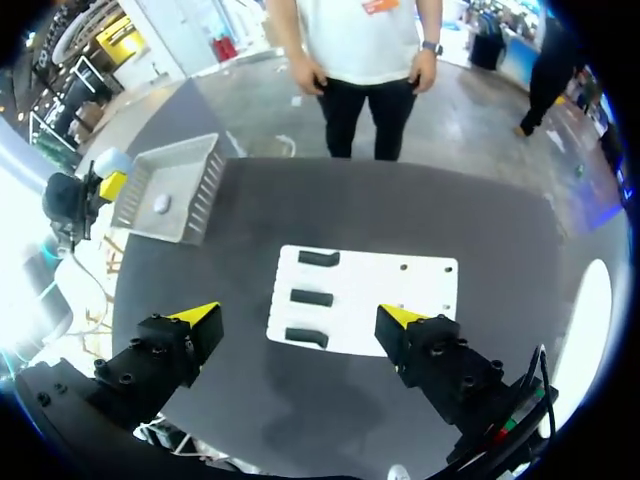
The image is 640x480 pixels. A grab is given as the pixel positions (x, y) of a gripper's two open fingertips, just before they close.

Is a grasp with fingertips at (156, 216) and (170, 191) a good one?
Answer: Yes

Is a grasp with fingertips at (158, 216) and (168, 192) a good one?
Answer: Yes

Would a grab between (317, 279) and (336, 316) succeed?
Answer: Yes

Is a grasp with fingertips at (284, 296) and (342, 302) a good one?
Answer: Yes

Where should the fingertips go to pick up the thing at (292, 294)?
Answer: [[311, 311], [315, 285]]

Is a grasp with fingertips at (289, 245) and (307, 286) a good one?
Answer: No

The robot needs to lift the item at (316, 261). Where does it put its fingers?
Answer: [[318, 273], [322, 248]]

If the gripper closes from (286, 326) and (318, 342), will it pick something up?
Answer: No

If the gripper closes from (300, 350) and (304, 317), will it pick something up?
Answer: Yes

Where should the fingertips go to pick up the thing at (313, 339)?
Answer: [[306, 348], [311, 322]]

